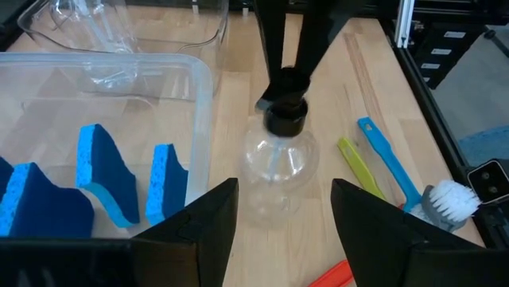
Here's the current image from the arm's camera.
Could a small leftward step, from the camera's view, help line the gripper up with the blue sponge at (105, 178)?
yes

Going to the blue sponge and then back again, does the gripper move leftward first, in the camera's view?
yes

